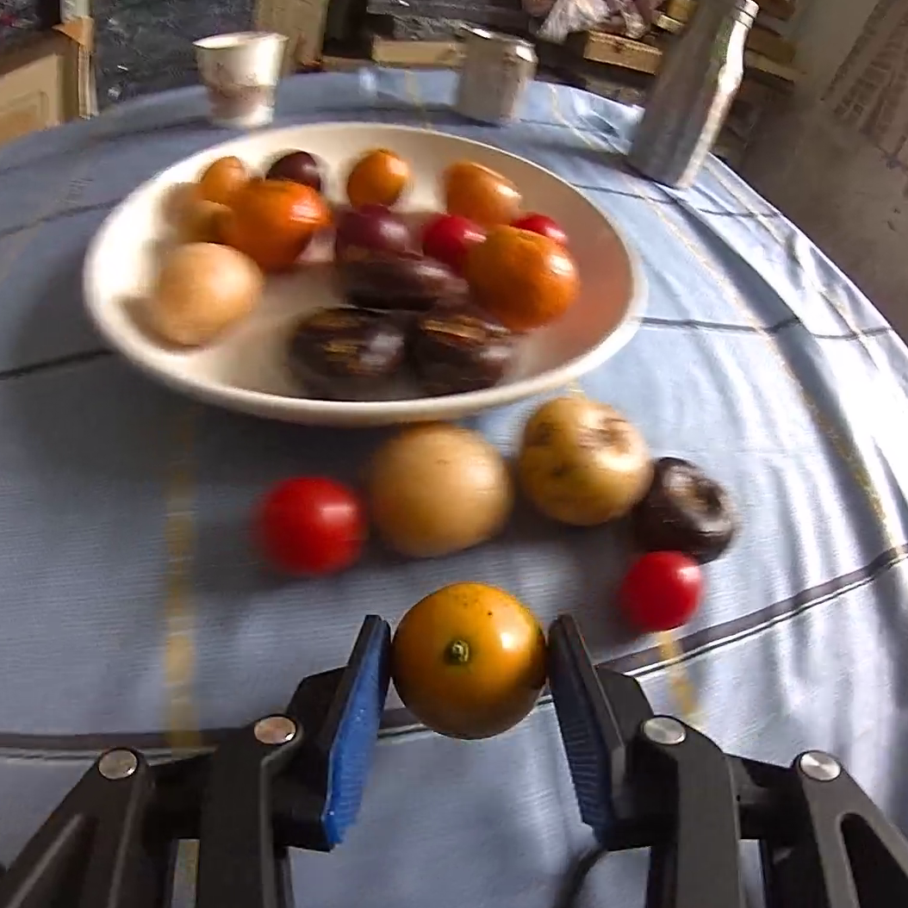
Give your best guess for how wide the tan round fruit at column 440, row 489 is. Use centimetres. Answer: 4.4 centimetres
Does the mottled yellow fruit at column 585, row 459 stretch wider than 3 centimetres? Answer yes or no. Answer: yes
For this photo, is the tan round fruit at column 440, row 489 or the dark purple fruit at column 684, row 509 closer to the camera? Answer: the tan round fruit
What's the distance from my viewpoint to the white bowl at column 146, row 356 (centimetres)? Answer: 14.4 centimetres
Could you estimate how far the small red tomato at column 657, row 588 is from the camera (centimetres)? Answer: 15.5 centimetres
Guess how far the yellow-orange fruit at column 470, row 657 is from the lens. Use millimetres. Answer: 105 millimetres
